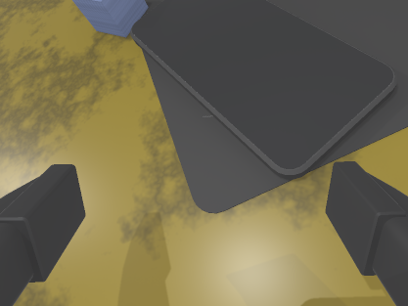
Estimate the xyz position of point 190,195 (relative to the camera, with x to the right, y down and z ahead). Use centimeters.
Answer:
(-0.6, 2.0, 13.9)

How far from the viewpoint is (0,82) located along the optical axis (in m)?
0.22

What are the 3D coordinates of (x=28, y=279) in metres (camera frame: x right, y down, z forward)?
(-0.043, 0.032, 0.078)

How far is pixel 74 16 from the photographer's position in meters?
0.23

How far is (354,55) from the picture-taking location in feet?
0.44

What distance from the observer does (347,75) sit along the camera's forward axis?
0.430 ft

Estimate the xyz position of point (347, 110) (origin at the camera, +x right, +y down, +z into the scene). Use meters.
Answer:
(0.062, -0.018, 0.124)

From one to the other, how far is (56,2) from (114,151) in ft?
0.56

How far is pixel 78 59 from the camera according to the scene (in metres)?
0.21

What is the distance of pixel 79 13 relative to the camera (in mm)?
234

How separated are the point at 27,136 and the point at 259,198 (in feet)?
0.49

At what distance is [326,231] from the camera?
11.5 cm

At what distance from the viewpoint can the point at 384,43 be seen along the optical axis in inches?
5.57

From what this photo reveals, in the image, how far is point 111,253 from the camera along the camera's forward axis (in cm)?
13.9
